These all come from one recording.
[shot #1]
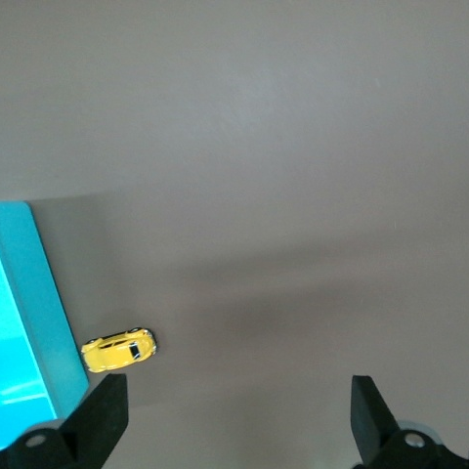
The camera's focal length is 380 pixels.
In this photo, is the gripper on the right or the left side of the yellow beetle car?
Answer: right
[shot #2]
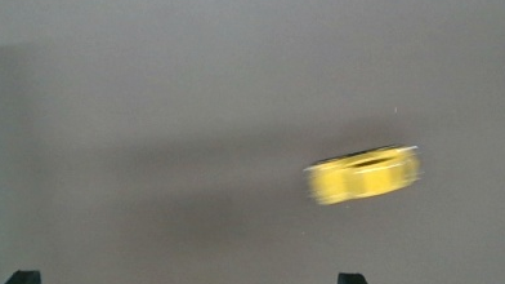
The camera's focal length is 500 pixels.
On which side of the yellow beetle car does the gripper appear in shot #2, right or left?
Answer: left
